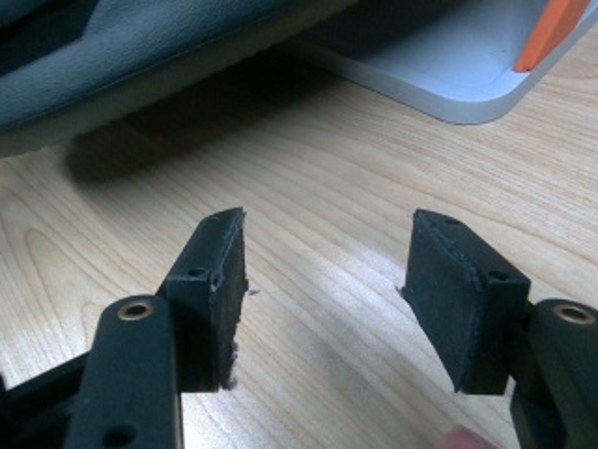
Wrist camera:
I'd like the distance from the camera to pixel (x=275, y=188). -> About 17.8 cm from the camera.
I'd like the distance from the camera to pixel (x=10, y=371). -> About 14.6 cm from the camera.
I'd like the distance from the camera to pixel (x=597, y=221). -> About 14.5 cm from the camera.
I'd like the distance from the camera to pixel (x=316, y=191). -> About 17.3 cm from the camera.
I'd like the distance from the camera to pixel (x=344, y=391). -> About 12.5 cm from the camera.
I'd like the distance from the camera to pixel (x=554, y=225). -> About 14.7 cm from the camera.
